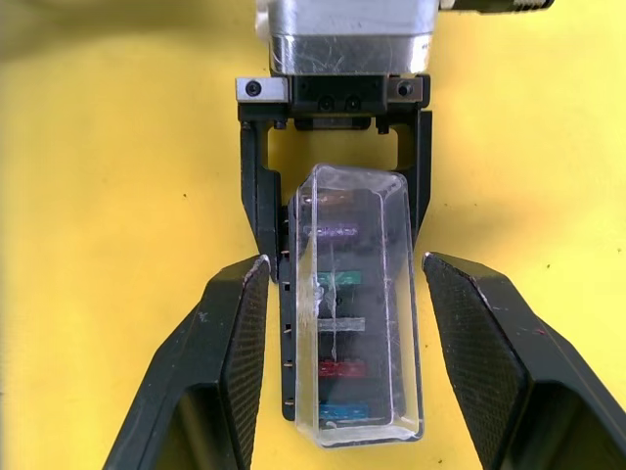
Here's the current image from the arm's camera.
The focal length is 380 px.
**closer to camera: the point at (344,45) or the point at (113,188)?**
The point at (344,45).

**how far away is the point at (289,216) from the camera in this shot
Round it.**
Approx. 17cm.

**What's nearer the camera in this picture, the point at (528,157) or the point at (93,388)?**
The point at (93,388).

**please estimate depth for the point at (92,315)
Round it.**
Approx. 17cm.

**At what distance from the camera does the point at (134,164) appear? Round it.**
Approx. 19cm.

**Calculate the distance from the point at (93,388) to the point at (344,45). Round it.**
Approx. 17cm.

